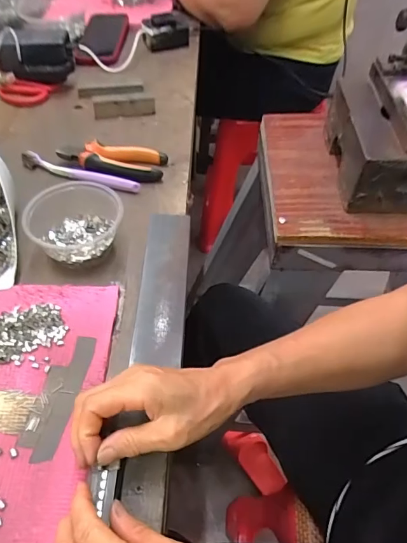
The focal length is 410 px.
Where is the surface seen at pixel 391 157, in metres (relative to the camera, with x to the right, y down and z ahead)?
(0.218, -0.128, 0.539)

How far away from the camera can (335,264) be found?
59.3 cm

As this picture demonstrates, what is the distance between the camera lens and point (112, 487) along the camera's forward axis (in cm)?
27.7

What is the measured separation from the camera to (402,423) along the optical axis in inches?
21.21

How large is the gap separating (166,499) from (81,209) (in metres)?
0.34

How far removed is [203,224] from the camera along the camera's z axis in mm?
1464

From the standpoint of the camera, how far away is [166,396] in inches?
10.97

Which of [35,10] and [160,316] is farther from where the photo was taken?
[35,10]

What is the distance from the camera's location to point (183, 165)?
1.947ft

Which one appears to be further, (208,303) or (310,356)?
(208,303)

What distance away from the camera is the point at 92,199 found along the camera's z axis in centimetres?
48.3

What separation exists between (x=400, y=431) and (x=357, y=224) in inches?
10.87

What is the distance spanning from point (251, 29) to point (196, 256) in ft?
2.31

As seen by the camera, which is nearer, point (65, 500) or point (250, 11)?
point (65, 500)

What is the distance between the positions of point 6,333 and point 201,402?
0.21 meters

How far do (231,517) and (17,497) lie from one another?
74.2 cm

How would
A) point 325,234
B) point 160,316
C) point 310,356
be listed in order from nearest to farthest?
point 310,356 → point 160,316 → point 325,234

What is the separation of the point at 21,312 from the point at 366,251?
0.44 m

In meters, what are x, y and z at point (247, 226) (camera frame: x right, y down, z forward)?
(0.085, -0.086, 0.900)

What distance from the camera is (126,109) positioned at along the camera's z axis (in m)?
0.67

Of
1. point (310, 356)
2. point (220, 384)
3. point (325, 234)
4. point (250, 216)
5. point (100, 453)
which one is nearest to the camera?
point (100, 453)

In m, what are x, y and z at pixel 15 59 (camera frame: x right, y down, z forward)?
(-0.331, -0.359, 0.738)

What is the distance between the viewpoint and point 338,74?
3.814 ft
